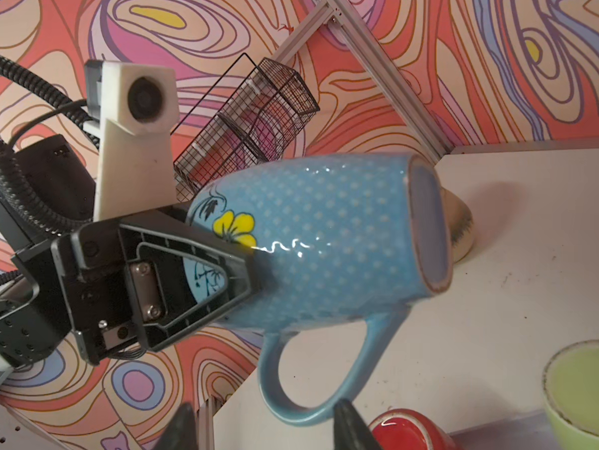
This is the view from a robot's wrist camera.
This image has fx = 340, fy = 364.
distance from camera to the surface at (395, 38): 66.7 cm
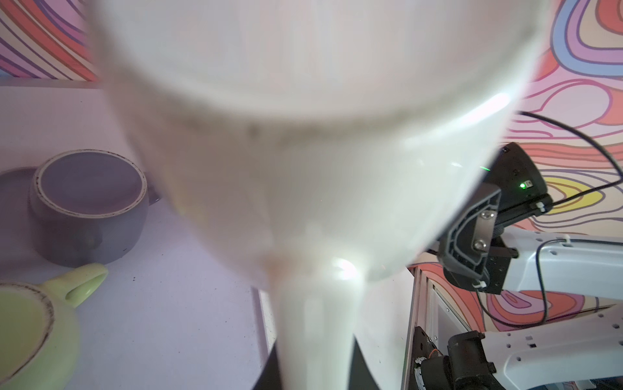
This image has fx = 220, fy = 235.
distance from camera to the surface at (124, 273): 24.5 cm
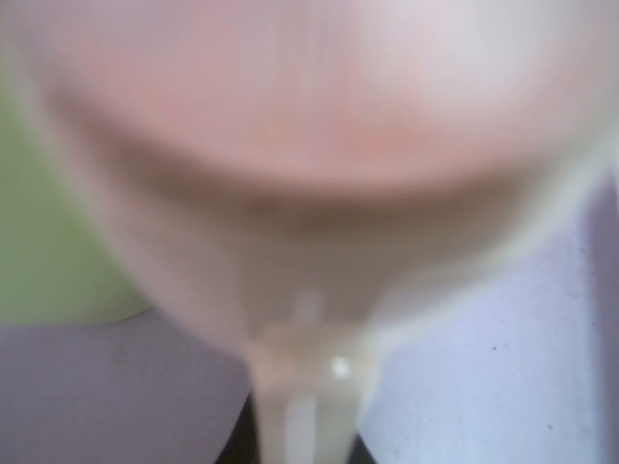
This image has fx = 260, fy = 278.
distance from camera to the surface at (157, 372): 9.9 cm
